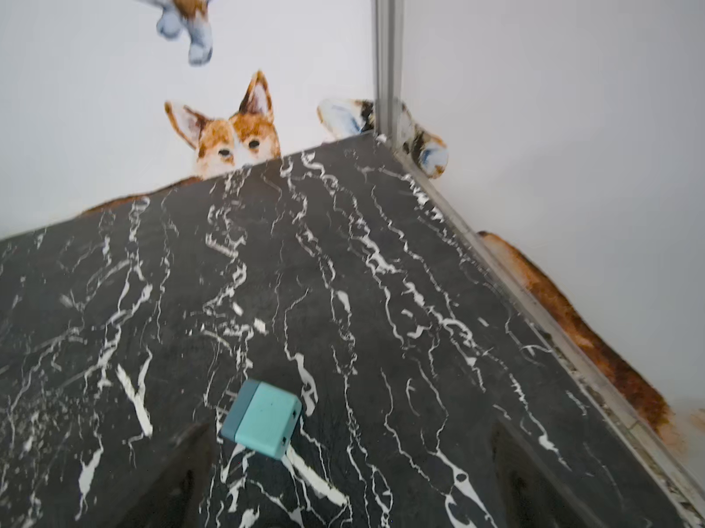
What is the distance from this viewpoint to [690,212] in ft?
0.612

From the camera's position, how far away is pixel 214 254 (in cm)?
36.3

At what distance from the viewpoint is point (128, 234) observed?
402 millimetres

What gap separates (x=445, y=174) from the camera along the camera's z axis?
431 mm

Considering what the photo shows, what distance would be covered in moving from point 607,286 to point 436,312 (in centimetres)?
14.4

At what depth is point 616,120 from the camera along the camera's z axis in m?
0.215

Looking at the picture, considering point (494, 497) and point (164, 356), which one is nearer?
point (494, 497)

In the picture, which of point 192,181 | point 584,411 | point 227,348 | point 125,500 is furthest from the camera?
point 192,181

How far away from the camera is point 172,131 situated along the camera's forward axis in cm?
43.4

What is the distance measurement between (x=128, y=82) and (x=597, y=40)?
49.8cm

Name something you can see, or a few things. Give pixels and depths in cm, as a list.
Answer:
- teal plug (261, 418): 22.1 cm

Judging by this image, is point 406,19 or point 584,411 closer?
point 584,411

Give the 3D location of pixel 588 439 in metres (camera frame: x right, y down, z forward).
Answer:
(0.173, 0.121, 0.216)

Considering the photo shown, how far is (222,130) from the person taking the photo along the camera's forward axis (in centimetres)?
45.6

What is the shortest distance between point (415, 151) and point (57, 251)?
20.94 inches

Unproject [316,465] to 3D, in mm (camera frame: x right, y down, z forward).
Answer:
(-28, 143, 223)

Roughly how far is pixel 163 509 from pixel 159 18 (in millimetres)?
474

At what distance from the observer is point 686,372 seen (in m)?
0.213
